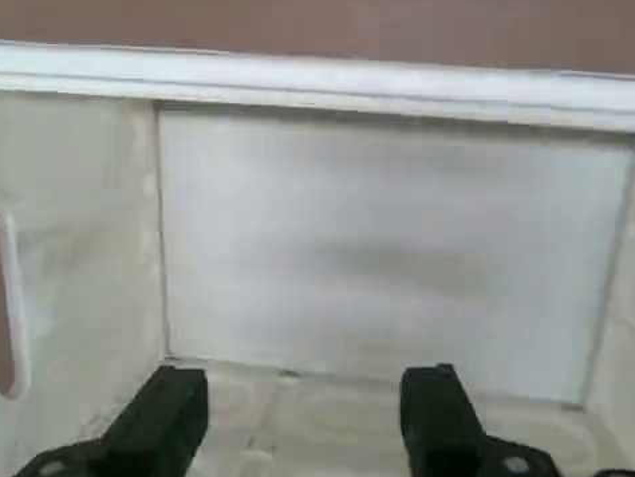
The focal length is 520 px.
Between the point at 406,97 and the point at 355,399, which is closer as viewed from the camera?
the point at 406,97

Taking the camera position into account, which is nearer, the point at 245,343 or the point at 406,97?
the point at 406,97

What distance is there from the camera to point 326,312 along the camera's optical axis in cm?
43.9

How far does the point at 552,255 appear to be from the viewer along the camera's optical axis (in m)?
0.392

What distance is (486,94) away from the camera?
0.617 feet

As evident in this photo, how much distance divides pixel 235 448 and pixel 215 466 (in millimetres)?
21

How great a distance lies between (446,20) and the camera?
14.70 inches

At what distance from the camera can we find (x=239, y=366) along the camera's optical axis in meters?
0.471

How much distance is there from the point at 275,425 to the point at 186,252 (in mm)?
160

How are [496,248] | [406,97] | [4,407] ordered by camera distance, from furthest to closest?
[496,248]
[4,407]
[406,97]

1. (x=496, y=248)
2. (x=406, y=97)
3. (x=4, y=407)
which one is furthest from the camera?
(x=496, y=248)

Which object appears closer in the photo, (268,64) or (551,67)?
(268,64)

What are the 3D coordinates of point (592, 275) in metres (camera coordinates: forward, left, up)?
(0.392, -0.213, -0.029)

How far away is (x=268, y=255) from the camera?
0.434 metres

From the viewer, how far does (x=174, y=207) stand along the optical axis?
0.438 metres

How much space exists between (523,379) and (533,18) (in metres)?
0.285

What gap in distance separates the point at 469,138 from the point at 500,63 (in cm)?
6.2

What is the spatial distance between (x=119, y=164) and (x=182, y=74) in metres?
0.216

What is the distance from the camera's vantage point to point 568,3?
355 millimetres

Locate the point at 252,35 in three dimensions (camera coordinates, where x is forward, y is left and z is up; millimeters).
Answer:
(402, 51, 160)

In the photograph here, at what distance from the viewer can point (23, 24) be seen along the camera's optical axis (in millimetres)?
433

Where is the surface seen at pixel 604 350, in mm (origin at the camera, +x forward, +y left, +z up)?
(408, -231, -90)

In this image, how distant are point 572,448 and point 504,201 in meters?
0.200
